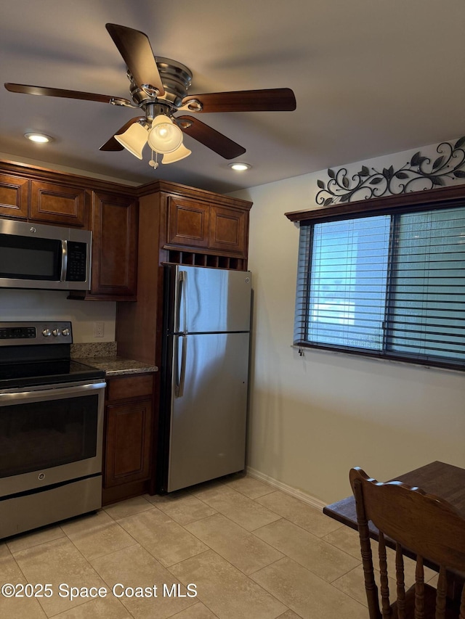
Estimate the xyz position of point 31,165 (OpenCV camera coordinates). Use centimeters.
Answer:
(-133, -96, 289)

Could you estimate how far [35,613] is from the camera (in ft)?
6.29

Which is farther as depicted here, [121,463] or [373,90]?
[121,463]

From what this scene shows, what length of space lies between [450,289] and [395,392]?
68 cm

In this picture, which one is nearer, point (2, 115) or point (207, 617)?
point (207, 617)

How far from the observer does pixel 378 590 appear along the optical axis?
2277 mm

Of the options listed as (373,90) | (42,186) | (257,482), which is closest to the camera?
(373,90)

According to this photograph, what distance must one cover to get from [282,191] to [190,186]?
78 centimetres

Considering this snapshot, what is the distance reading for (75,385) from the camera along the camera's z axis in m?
2.65

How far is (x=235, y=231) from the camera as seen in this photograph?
350 centimetres

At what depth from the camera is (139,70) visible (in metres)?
1.41

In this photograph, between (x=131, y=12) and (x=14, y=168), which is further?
(x=14, y=168)

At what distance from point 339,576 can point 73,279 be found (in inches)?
92.1

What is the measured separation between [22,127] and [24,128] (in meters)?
0.02

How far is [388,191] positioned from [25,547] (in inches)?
115

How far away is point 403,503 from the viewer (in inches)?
44.1

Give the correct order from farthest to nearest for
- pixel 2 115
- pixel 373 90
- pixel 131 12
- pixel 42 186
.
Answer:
1. pixel 42 186
2. pixel 2 115
3. pixel 373 90
4. pixel 131 12

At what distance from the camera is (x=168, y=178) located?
11.3ft

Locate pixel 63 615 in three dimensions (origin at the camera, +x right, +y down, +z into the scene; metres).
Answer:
(-0.74, 1.34, 1.92)

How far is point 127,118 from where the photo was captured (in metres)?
2.26

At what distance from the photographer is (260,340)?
3492 millimetres

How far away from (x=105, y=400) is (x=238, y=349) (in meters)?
1.04

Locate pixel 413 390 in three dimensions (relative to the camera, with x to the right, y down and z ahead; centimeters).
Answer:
(105, 47, 252)
